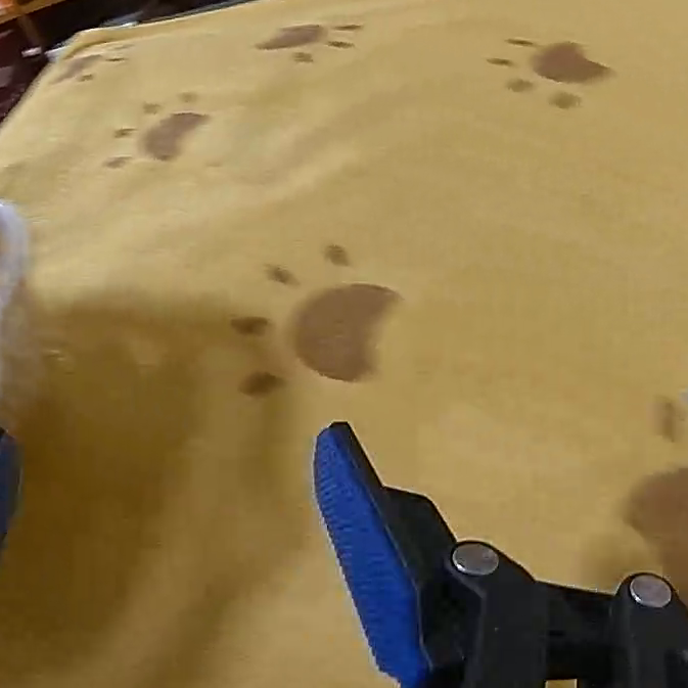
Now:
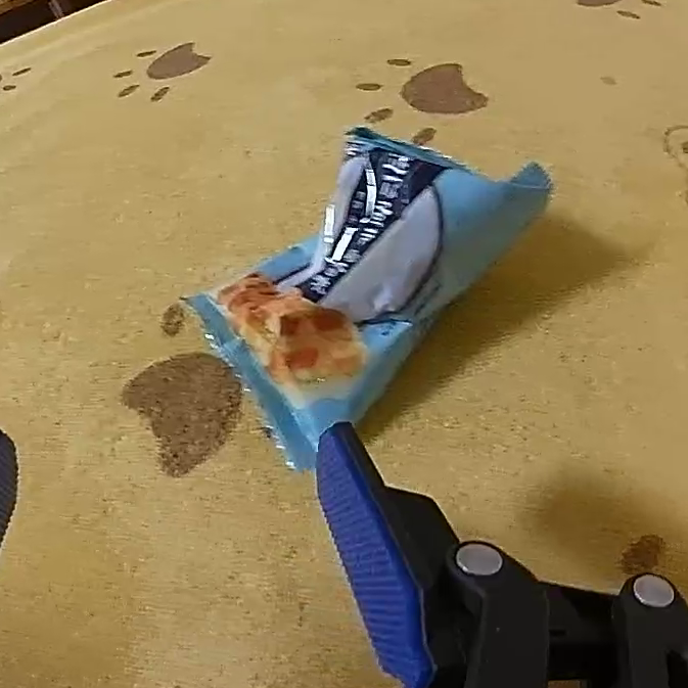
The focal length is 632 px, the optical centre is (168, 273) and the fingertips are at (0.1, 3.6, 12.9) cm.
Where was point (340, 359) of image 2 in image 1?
out of view
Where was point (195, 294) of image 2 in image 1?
out of view
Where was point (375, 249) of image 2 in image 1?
out of view
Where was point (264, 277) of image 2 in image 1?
out of view
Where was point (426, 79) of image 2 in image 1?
out of view
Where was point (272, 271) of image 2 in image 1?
out of view
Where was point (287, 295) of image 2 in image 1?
out of view
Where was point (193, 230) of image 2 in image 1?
[663, 299]
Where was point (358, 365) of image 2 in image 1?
out of view
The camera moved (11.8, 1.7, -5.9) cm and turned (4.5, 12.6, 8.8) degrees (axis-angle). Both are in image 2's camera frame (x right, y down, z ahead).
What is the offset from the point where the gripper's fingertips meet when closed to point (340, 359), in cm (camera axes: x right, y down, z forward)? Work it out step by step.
Same point in image 1: out of view, so can't triangulate
Depth by eye ≈ 16.5 cm
Right of the camera ≈ 4.7 cm
Down from the camera ≈ 2.3 cm
Offset = (right, down, depth) − fingertips = (4.7, 2.3, 16.5) − (0.1, 3.6, 12.9) = (4.6, -1.3, 3.6) cm
Between the fingers? no
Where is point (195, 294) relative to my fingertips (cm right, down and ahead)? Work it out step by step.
Same point in image 1: out of view, so can't triangulate
Depth by eye ≈ 22.8 cm
Right of the camera = (x − centre x) × depth / focal length = (195 − 168) × 22.8 / 632 = 1.0 cm
Down from the camera = (y − centre y) × depth / focal length = (294 − 273) × 22.8 / 632 = 0.8 cm
Offset = (right, down, depth) − fingertips = (1.0, 0.8, 22.8) − (0.1, 3.6, 12.9) = (0.9, -2.8, 9.9) cm
Between the fingers? no
